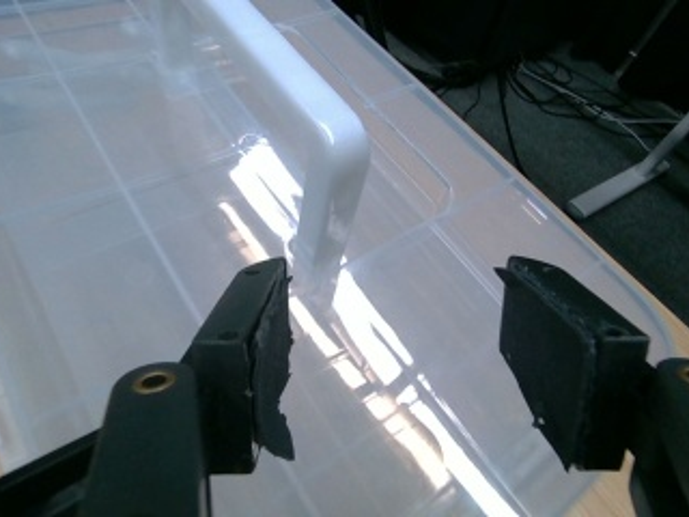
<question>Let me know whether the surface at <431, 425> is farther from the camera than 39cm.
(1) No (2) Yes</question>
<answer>1</answer>
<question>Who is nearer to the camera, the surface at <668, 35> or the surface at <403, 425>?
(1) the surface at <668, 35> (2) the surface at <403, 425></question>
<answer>2</answer>
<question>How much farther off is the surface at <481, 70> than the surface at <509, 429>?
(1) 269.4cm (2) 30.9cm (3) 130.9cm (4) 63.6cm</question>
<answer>3</answer>
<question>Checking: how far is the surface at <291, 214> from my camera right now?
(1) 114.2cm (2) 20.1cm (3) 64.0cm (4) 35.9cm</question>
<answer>4</answer>
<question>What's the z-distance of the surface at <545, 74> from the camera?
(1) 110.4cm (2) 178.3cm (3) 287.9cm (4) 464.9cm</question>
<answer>2</answer>
